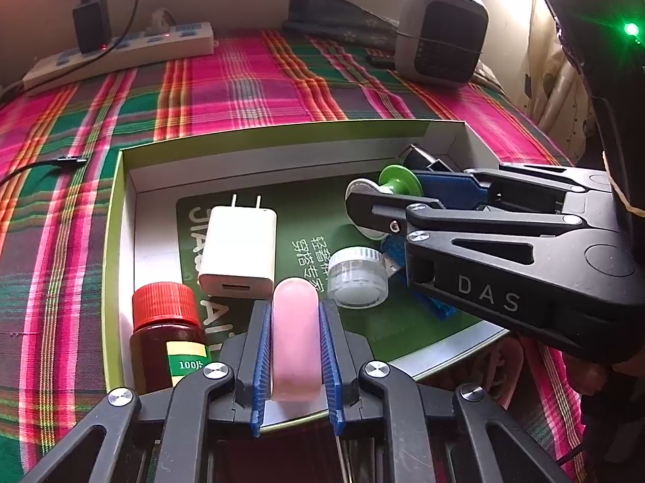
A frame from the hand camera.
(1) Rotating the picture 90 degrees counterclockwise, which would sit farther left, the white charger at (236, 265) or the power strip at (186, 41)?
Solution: the power strip
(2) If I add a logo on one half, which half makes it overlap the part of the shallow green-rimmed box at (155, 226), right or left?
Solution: left
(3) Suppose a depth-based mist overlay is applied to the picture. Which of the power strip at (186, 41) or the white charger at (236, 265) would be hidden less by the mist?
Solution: the white charger
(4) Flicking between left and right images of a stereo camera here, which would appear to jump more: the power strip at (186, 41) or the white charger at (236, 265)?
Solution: the white charger
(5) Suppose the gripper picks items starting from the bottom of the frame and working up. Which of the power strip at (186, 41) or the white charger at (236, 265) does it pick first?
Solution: the white charger
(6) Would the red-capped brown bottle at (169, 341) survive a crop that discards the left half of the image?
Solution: no
